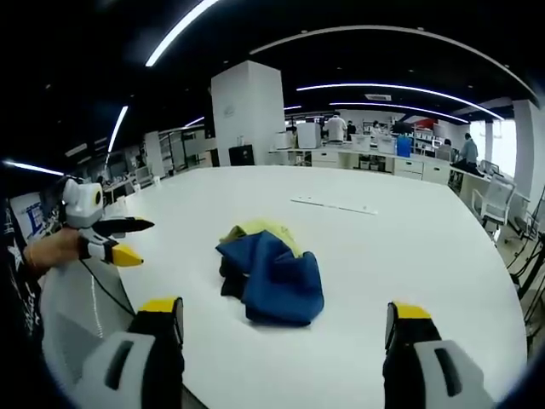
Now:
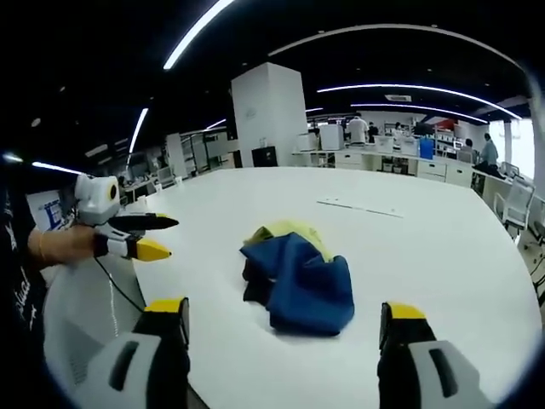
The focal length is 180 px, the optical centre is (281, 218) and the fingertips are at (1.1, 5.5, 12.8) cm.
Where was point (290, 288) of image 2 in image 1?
[263, 282]
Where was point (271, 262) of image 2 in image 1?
[245, 259]
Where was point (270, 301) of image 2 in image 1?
[244, 294]
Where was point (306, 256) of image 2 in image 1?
[277, 252]
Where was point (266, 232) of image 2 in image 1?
[240, 230]
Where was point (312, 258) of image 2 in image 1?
[283, 254]
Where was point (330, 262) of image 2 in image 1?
[300, 258]
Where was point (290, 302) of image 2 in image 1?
[263, 296]
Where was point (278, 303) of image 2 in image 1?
[253, 297]
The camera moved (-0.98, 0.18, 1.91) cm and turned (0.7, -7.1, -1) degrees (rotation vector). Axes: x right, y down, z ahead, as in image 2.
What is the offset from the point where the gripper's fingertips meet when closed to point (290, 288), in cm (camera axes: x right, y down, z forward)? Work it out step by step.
In image 1: (263, 282)
Lens distortion: small
With the camera's turn undone = (263, 282) rotated by (-0.7, 7.1, 1) degrees = (284, 284)
Disparity in x = 284 - 290 = -6 px, too small to triangulate
Estimated depth ≈ 22.5 cm
Right of the camera ≈ 1.3 cm
Down from the camera ≈ 9.2 cm
From the fingertips = (right, down, depth) - fingertips = (1.3, 9.2, 22.5) - (1.1, 5.5, 12.8) = (0.2, 3.7, 9.7) cm
Between the fingers? no
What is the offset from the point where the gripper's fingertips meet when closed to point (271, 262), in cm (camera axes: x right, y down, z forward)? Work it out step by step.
In image 1: (245, 259)
Lens distortion: small
With the camera's turn undone = (245, 259) rotated by (-0.7, 7.1, 1) degrees = (267, 260)
Disparity in x = 267 - 271 = -4 px, too small to triangulate
Estimated depth ≈ 25.8 cm
Right of the camera ≈ -1.4 cm
Down from the camera ≈ 6.5 cm
From the fingertips = (right, down, depth) - fingertips = (-1.4, 6.5, 25.8) - (1.1, 5.5, 12.8) = (-2.5, 1.0, 13.0) cm
Between the fingers? no
